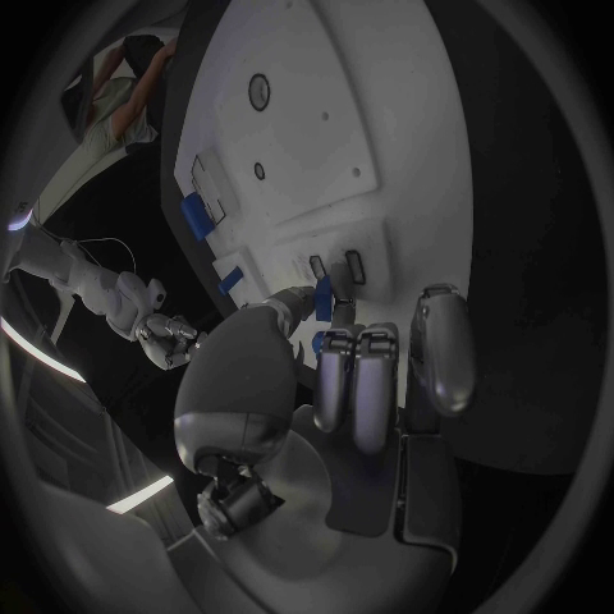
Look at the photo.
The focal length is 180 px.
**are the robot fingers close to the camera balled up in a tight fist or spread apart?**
they're spread apart rather than balled up in a fist.

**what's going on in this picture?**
a robot hand is reaching over a pale work surface with a few blue pieces and slotted panels on it, while another robot arm and a person are off to the left.

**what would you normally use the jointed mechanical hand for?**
gripping and moving things

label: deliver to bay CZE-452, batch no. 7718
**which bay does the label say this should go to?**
bay CZE-452

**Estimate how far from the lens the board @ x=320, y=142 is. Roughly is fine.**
9 cm

